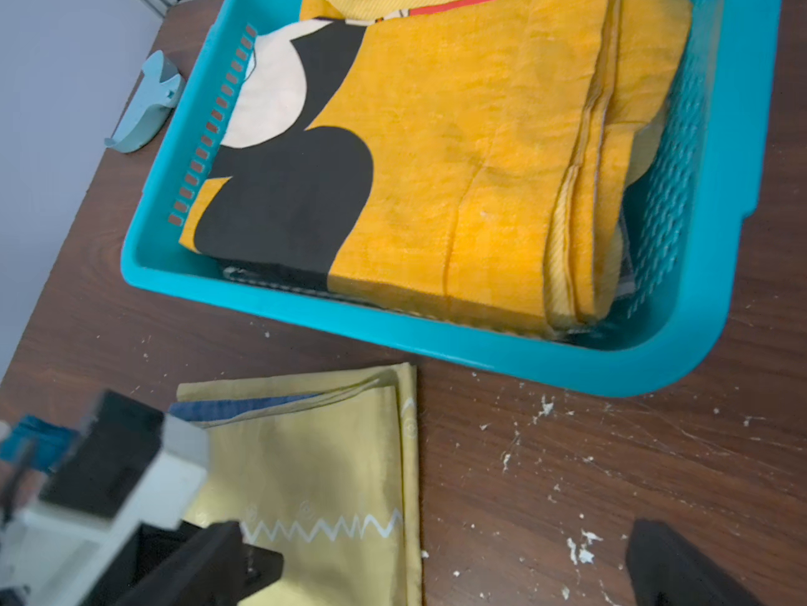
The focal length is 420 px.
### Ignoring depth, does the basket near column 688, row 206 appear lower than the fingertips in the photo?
no

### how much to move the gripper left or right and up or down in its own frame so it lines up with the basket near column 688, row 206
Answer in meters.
0.098 meters to the right and 0.052 meters up

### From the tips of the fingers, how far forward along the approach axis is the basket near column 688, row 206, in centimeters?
8.6 centimeters

